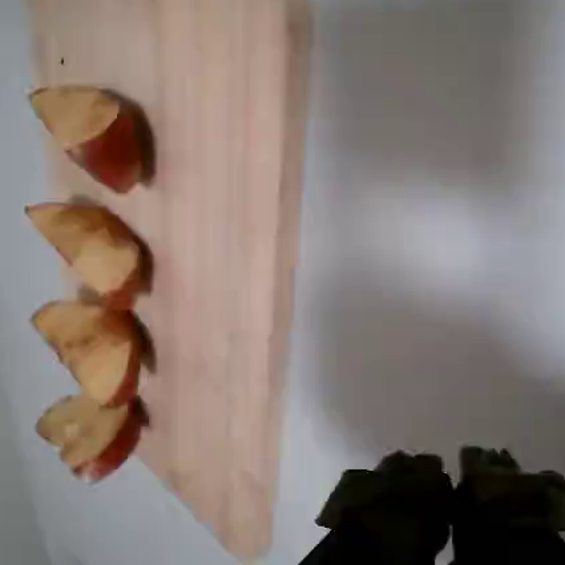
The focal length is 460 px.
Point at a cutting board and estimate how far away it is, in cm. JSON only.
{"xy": [192, 29], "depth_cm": 10.4}
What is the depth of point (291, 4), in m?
0.089
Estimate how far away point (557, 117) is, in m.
0.071
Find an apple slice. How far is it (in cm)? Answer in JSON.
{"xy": [92, 122], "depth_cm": 10.9}
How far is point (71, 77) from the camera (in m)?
0.143
